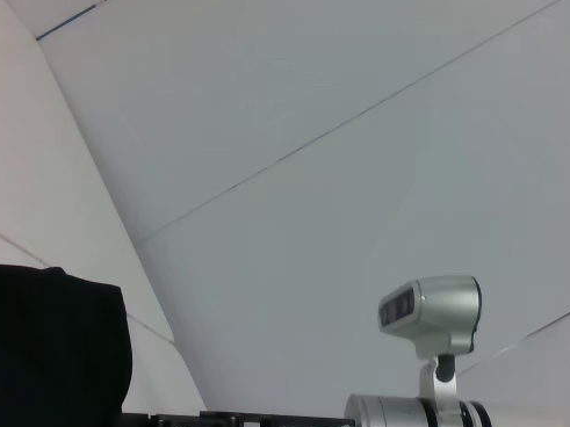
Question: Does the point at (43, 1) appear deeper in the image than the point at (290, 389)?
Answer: Yes

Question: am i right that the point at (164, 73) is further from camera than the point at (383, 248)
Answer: Yes

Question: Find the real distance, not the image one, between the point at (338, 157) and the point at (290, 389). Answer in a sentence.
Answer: distance from the point at (338, 157) to the point at (290, 389) is roughly 30.9 cm

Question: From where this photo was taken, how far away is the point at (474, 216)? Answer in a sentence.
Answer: The point at (474, 216) lies at roughly 88.3 cm from the camera.

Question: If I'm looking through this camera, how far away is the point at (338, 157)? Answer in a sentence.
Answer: Looking through the camera, the point at (338, 157) is about 94.2 cm away.

